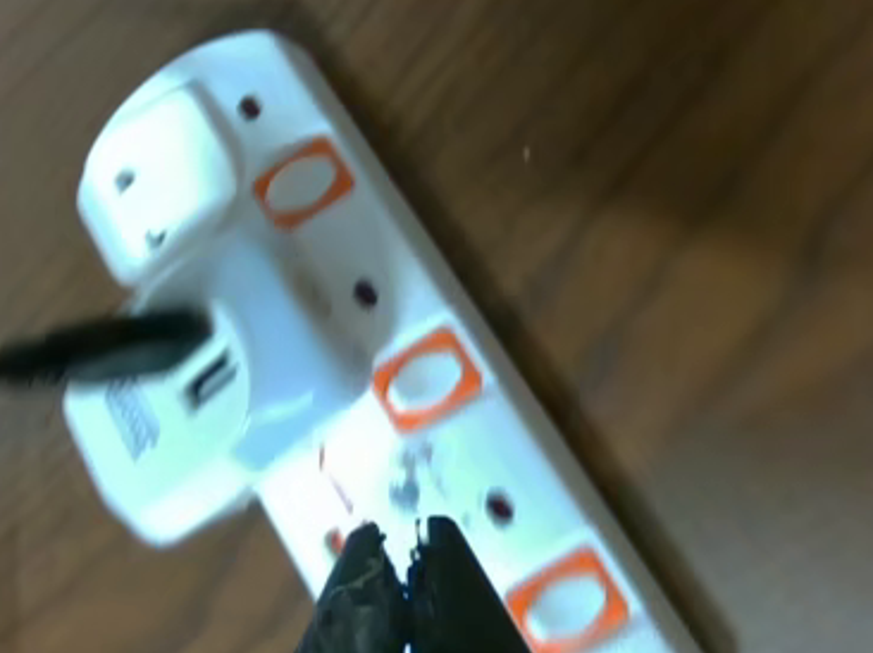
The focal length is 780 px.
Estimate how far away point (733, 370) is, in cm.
16.1
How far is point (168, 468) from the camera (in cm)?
15.6
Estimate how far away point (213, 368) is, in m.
0.150
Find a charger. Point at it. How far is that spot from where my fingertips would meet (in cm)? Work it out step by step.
Where the fingertips would meet: pixel (380, 585), depth ≈ 9.5 cm
Charger: pixel (184, 432), depth ≈ 15.4 cm
Ahead = object depth - fingertip depth = 15.4 - 9.5 = 5.9 cm
Right of the fingertips ≈ -3.9 cm
Down from the fingertips ≈ -0.9 cm
Distance = √(ahead² + right² + down²) = √(5.9² + (-3.9)² + (-0.9)²) = 7.1 cm
